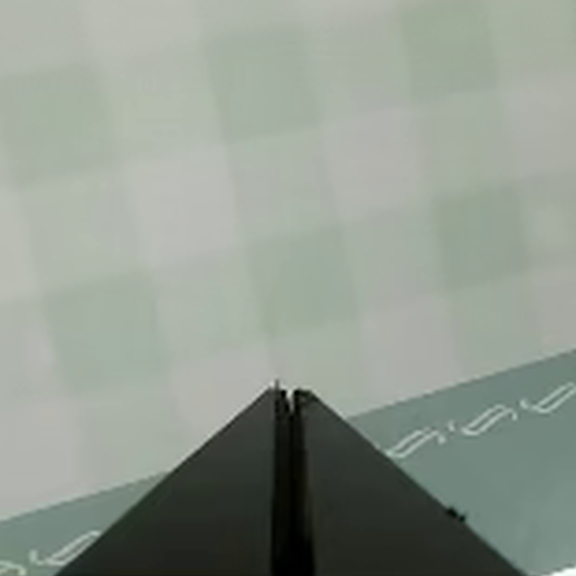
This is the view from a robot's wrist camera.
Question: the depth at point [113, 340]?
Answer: Close to 332 millimeters.

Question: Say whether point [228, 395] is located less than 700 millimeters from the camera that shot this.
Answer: Yes.

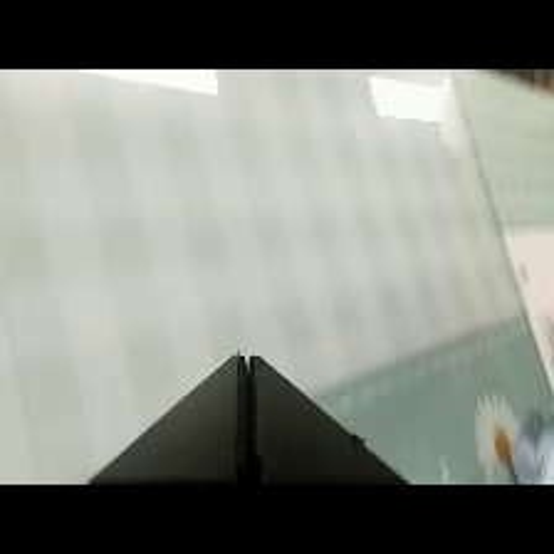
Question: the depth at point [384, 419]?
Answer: Close to 570 millimeters.

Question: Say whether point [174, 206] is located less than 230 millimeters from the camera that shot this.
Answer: No.

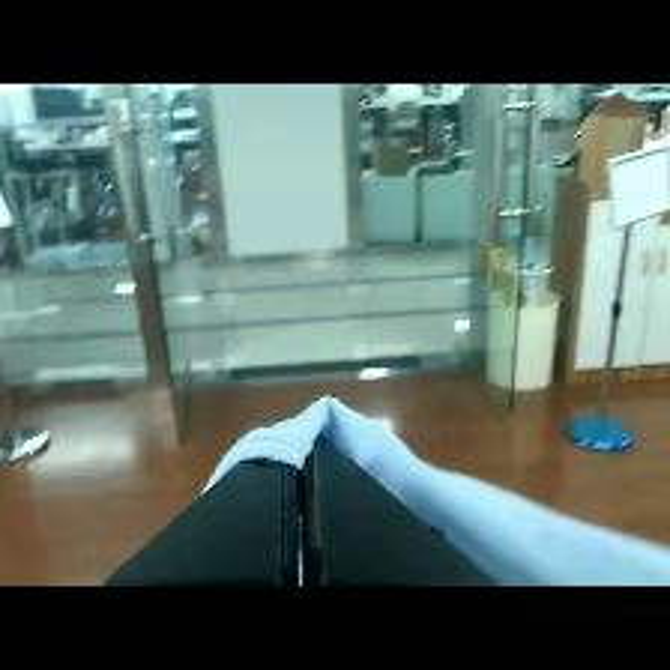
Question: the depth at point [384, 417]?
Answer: Close to 1346 millimeters.

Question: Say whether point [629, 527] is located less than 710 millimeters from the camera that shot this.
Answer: No.

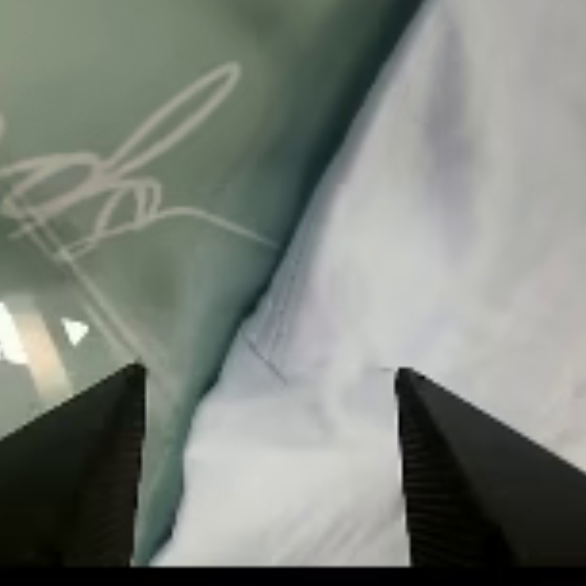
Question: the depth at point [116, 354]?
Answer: Close to 198 millimeters.

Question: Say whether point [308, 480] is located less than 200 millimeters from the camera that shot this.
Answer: No.

